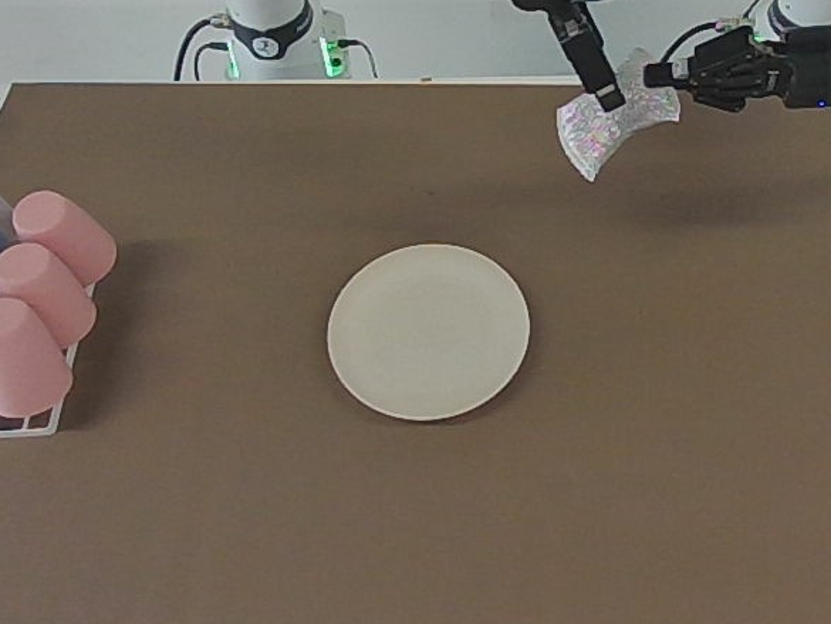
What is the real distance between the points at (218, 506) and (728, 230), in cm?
66.9
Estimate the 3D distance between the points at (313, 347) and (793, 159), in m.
0.666
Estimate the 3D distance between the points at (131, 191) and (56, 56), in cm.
106.7
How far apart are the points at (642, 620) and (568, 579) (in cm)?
7.9
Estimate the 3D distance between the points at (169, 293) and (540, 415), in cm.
46.5
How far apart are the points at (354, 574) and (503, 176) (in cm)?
52.7
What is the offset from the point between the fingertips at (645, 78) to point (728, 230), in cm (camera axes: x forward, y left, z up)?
28.4, -13.7, -13.6
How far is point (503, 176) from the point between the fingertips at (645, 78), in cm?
36.6
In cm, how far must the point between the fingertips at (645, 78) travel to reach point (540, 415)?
37.9
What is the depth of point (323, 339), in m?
0.988
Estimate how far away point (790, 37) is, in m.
0.780
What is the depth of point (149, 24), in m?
1.906
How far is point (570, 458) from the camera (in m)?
0.922
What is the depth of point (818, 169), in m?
1.160
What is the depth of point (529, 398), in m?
0.964
